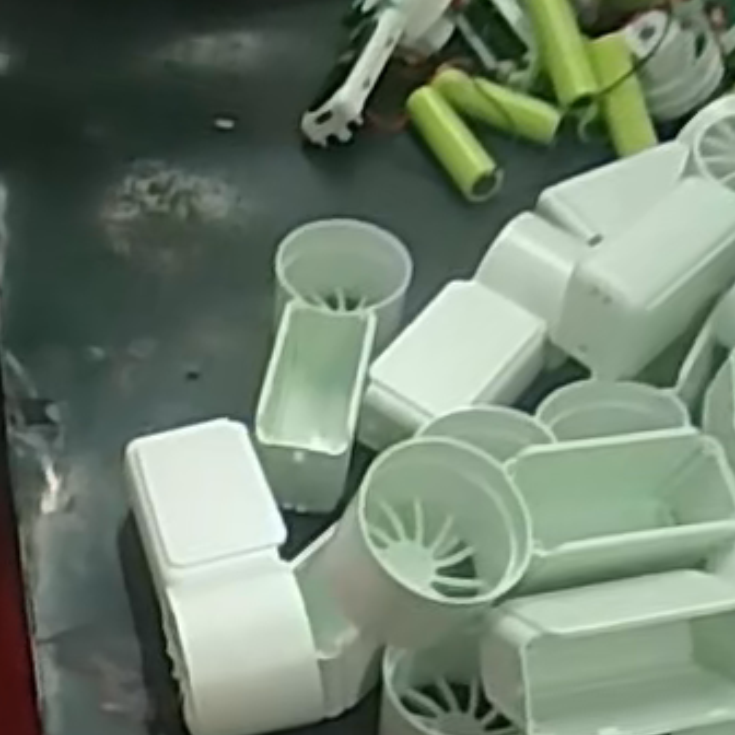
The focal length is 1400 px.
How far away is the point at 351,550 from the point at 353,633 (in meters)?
0.020

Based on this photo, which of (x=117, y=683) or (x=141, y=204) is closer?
(x=117, y=683)

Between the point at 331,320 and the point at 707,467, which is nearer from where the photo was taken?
the point at 707,467

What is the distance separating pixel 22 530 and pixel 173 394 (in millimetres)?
70

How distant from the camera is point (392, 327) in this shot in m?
0.409

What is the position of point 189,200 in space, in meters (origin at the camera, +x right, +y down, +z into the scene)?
(-0.061, -0.057, 0.480)

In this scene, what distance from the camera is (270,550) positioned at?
341 mm

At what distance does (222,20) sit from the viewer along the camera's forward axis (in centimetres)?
58.1

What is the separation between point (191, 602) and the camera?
324mm

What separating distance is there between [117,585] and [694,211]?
7.60 inches

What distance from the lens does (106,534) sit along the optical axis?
1.252 feet

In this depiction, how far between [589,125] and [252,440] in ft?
0.697

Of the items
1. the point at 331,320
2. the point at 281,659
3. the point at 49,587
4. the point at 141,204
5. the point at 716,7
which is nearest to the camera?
the point at 281,659

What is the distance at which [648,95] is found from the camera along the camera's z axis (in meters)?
0.522

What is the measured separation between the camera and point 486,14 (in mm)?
567

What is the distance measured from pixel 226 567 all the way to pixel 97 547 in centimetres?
5.7

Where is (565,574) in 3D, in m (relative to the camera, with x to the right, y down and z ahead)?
(0.045, 0.047, 0.322)

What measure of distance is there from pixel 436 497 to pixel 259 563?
46mm

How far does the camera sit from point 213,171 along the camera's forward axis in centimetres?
49.8

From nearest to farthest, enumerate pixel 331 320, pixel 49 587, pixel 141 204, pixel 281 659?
pixel 281 659 < pixel 49 587 < pixel 331 320 < pixel 141 204

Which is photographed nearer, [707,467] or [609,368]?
[707,467]

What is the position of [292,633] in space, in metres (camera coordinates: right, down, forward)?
(-0.018, 0.062, 0.323)

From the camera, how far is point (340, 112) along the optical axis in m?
0.494
